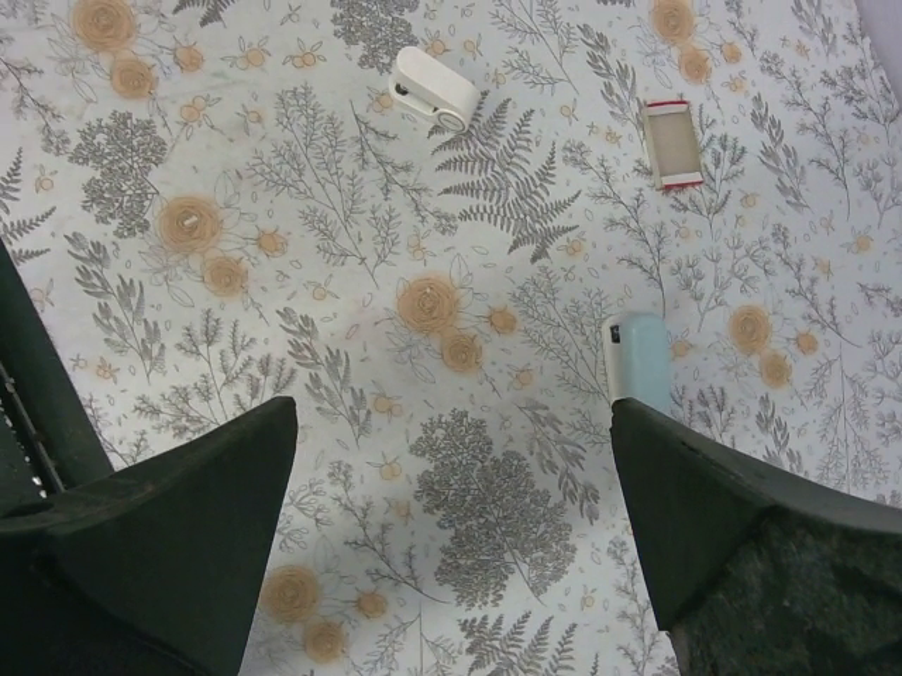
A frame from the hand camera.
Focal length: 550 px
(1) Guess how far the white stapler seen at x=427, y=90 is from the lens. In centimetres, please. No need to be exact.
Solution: 37 centimetres from the camera.
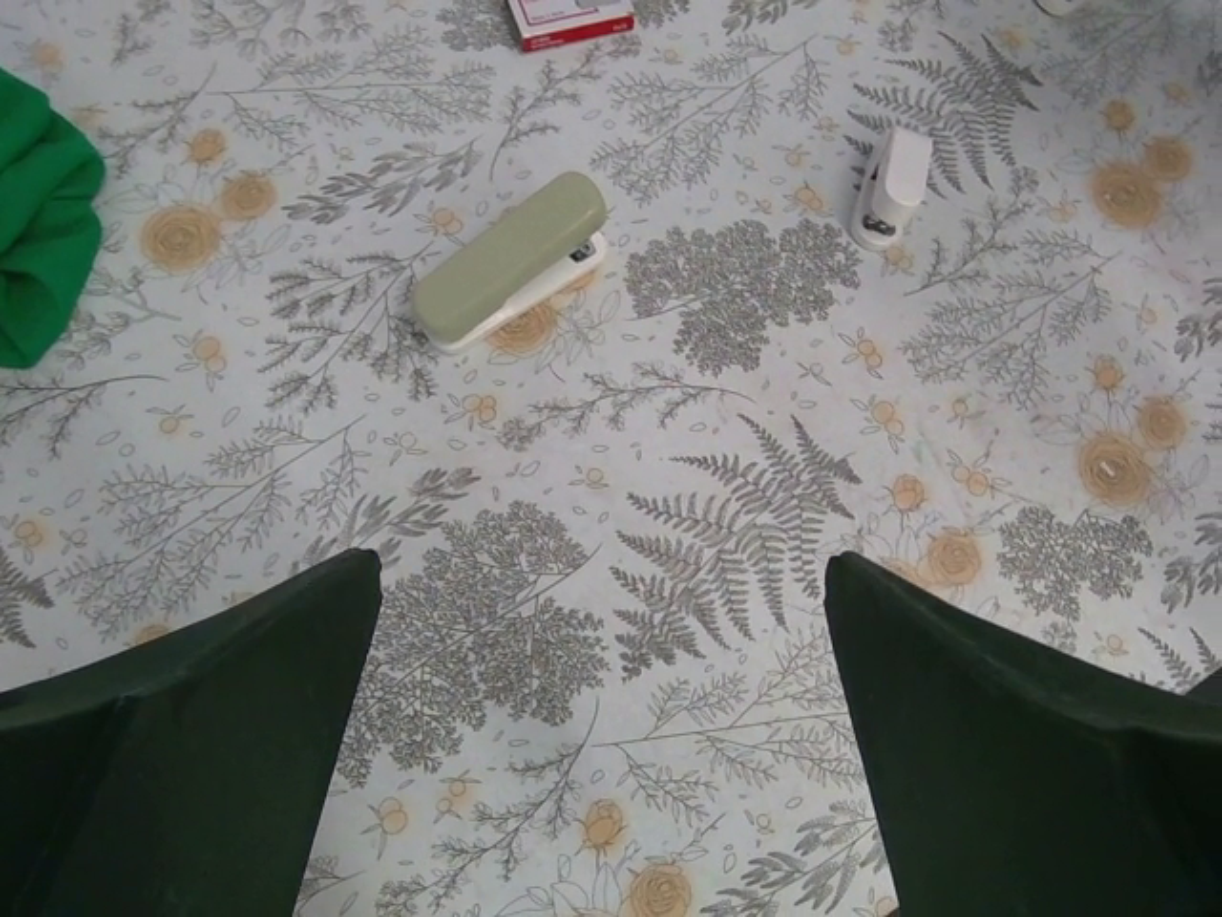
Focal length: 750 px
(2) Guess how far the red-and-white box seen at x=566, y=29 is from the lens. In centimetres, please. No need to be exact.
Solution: 42 centimetres from the camera.
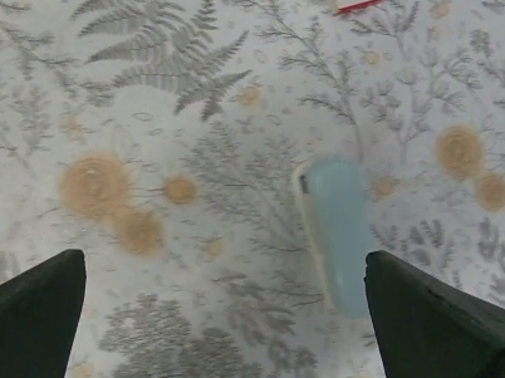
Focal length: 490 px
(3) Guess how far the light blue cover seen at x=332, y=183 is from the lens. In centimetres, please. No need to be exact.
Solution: 30 centimetres from the camera.
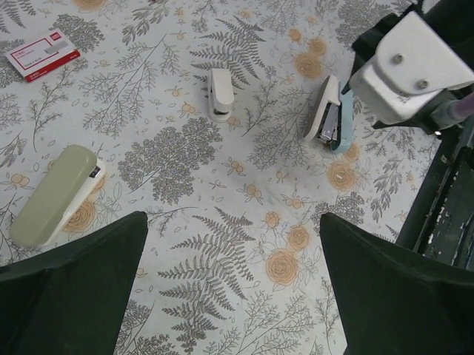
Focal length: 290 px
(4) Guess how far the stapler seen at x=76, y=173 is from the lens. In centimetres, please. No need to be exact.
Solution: 27 centimetres from the camera.
